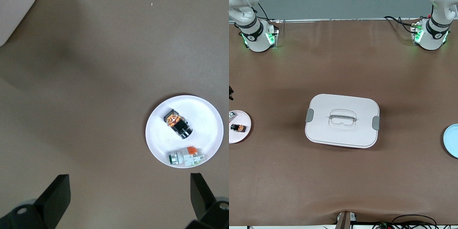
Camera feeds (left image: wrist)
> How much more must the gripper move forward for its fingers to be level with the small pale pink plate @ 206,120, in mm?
around 325 millimeters
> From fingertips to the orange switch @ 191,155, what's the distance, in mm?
around 346 millimeters
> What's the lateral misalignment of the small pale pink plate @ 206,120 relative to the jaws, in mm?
right by 164 millimeters
